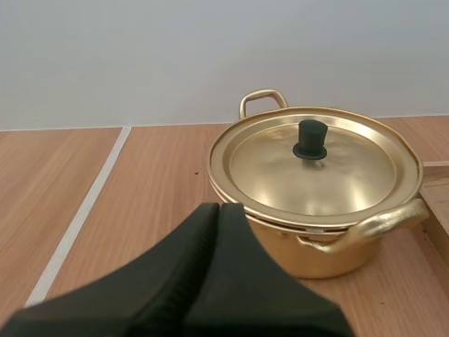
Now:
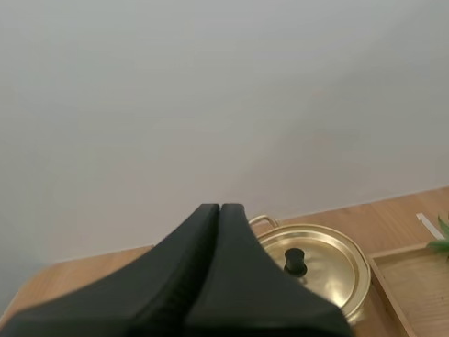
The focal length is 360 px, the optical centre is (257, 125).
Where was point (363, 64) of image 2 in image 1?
out of view
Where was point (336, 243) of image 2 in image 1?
[371, 135]
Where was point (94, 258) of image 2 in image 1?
[45, 132]
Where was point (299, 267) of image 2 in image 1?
[320, 147]
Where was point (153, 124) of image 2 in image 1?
out of view
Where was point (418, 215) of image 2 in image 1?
out of view
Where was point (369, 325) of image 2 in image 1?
[401, 246]
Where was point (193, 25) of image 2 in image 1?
out of view
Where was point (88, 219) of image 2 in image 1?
[40, 77]
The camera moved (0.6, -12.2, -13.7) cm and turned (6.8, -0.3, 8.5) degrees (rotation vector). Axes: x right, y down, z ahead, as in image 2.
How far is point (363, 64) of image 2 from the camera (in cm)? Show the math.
Same point in image 1: out of view, so can't triangulate
Estimated depth ~ 54.6 cm
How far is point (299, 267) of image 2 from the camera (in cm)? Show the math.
Same point in image 1: (320, 147)
Lens distortion: small
Corrected for the turn = (320, 147) rotated by (-6.8, 0.3, -8.5) degrees = (329, 180)
Parallax in y = 180 - 267 = -87 px
Pixels from centre = 180 - 125 = 55 px
Depth = (focal length * move down - pixels from centre * move ahead) / parallax = (360 * (-12.2) - 55 * (-13.7)) / (-87) = (-4392 - (-753.5)) / (-87) = -3638.5 / (-87) = 41.8 cm
